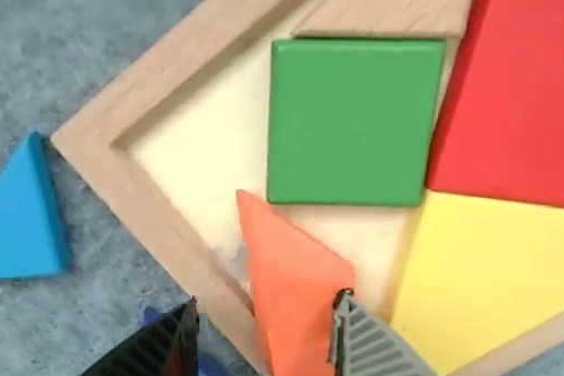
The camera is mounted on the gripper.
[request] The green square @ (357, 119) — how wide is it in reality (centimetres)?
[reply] 3 centimetres.
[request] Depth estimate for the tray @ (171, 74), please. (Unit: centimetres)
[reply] 11 centimetres.
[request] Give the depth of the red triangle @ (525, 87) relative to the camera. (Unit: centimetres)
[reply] 10 centimetres.
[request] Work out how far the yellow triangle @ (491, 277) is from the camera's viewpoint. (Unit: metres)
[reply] 0.12 metres.
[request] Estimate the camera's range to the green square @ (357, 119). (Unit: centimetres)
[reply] 11 centimetres.
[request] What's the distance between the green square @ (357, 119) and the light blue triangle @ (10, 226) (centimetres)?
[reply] 8 centimetres.
